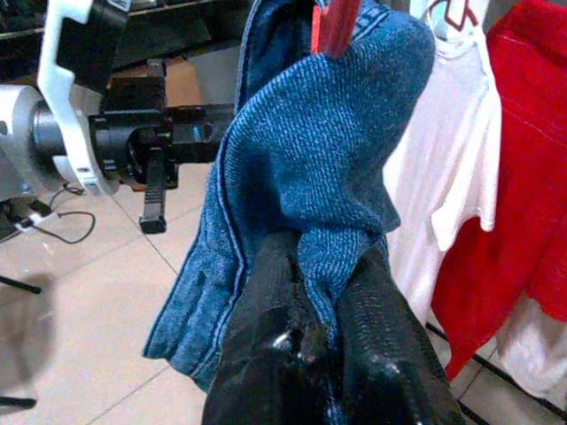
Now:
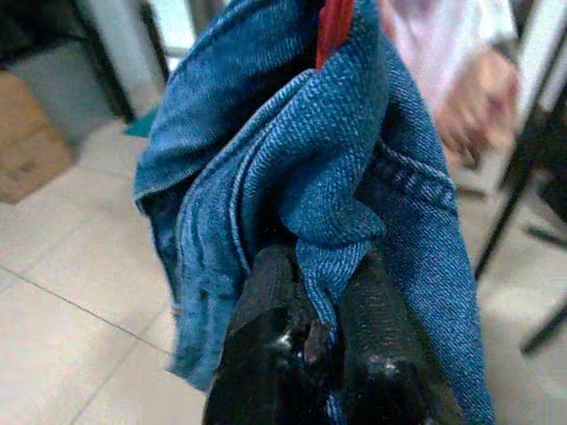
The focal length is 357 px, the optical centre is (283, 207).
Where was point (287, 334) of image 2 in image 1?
on the gripper
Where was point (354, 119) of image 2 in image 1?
moved
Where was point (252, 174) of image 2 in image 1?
moved
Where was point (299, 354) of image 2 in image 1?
on the gripper
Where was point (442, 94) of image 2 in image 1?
out of view
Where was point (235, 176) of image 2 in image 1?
moved
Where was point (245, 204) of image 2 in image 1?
moved
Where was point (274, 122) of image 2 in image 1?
moved
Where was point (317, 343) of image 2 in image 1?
on the gripper
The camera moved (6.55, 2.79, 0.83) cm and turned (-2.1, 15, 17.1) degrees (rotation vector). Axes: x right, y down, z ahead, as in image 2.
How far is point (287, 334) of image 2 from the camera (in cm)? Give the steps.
In image 1: it moves with the camera, so can't triangulate
Depth by eye ≈ 5.7 cm
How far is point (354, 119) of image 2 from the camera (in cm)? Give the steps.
In image 1: it moved, so can't triangulate
Depth by eye ≈ 6.5 cm
